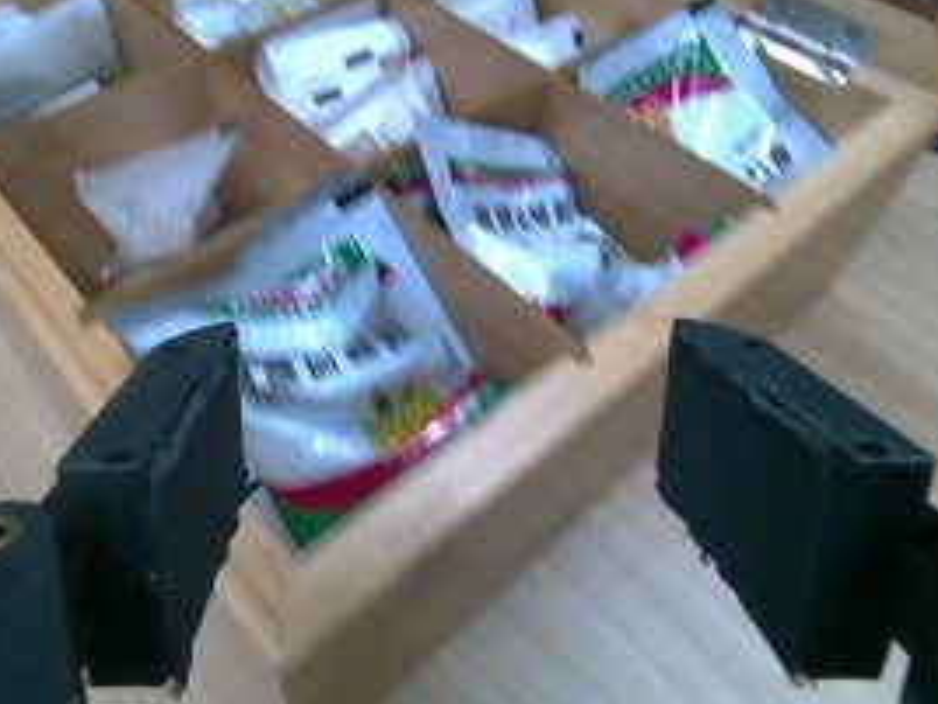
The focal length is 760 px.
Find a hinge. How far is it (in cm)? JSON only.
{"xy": [813, 36], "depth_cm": 22.9}
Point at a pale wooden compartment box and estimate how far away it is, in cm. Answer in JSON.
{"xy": [348, 607], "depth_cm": 11.8}
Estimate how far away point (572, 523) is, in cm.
20.2
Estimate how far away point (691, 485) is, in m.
0.092
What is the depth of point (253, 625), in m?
0.115
